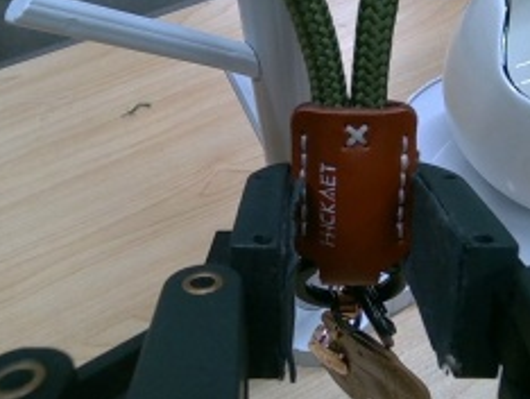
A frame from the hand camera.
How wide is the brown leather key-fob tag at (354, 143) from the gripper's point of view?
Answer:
approx. 2.1cm
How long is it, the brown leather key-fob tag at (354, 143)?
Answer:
approx. 3.3cm
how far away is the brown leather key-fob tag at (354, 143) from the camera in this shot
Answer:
approx. 8.7cm
